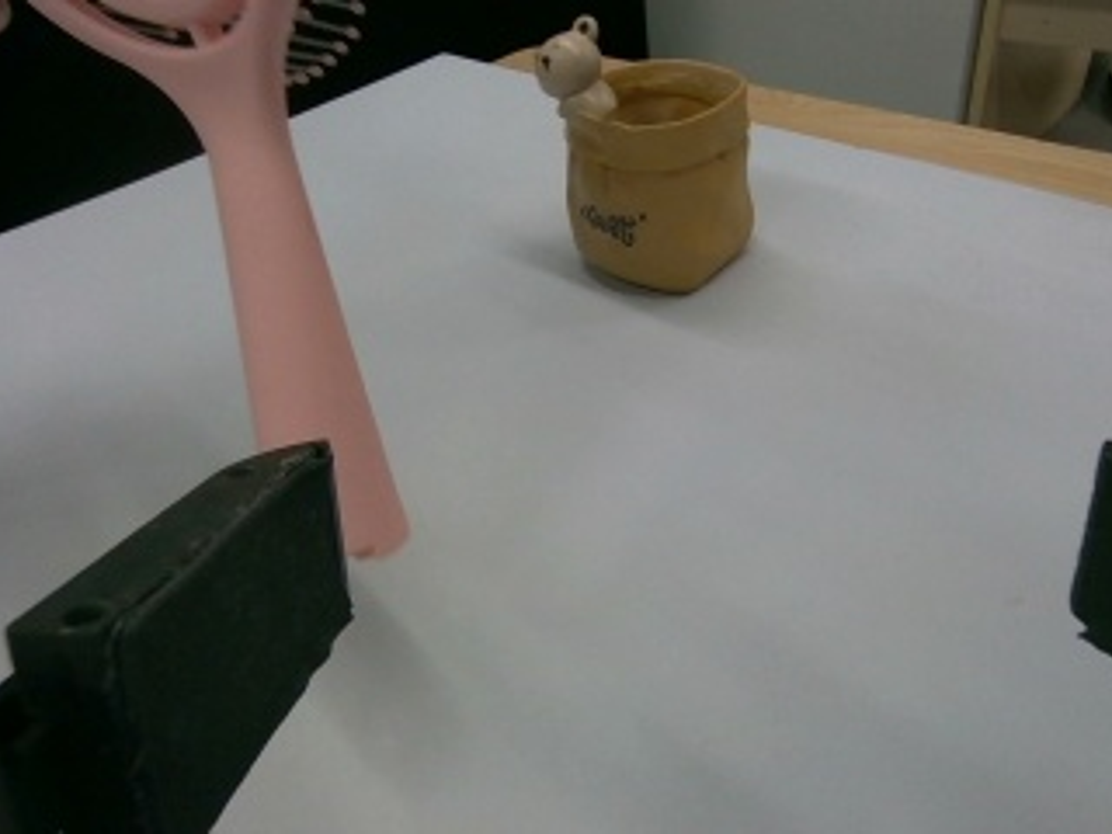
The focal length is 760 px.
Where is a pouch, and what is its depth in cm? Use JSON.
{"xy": [665, 172], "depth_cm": 29.6}
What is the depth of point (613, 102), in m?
0.305
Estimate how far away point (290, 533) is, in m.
0.078
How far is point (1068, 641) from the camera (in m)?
0.194
